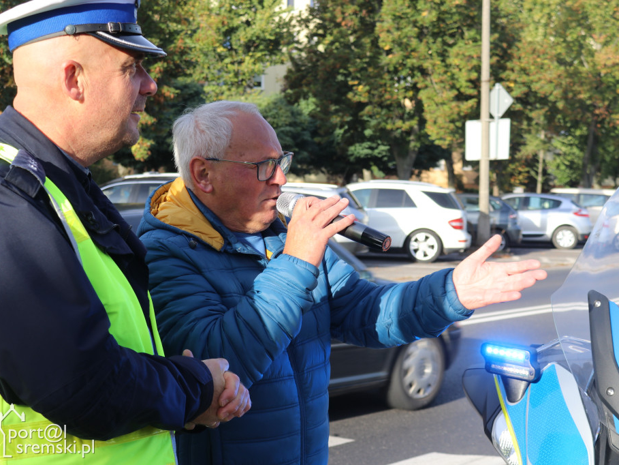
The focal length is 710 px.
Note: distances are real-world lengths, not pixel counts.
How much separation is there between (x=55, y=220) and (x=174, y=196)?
102 cm

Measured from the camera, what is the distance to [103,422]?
4.46 ft

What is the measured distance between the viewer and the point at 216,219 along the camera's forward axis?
7.58 ft

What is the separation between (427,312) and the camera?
7.70 feet

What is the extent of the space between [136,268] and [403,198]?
1559 cm

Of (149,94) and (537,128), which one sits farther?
(537,128)

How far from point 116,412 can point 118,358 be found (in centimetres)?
10

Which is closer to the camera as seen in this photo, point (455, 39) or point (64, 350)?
point (64, 350)

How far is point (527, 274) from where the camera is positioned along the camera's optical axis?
2114 mm

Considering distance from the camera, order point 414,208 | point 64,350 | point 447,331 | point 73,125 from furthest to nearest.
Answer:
point 414,208, point 447,331, point 73,125, point 64,350

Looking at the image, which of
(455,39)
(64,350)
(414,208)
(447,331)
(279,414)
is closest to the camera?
(64,350)

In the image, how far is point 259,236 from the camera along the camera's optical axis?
7.79 feet

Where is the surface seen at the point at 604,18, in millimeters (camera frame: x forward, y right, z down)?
(29152, 11998, -8689)

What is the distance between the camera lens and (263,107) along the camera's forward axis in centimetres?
2505

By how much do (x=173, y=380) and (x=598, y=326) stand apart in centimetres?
116

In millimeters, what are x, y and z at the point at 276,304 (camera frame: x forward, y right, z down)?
(1842, -85, 186)

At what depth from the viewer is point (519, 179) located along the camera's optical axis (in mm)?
33534

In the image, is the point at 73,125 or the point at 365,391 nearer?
the point at 73,125

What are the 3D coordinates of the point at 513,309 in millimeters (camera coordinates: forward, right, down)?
(10794, 3085, 1157)

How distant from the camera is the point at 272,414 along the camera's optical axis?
6.99 feet

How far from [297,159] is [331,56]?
5384 mm

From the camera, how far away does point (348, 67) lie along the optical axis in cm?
2480

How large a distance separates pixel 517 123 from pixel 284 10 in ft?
32.0
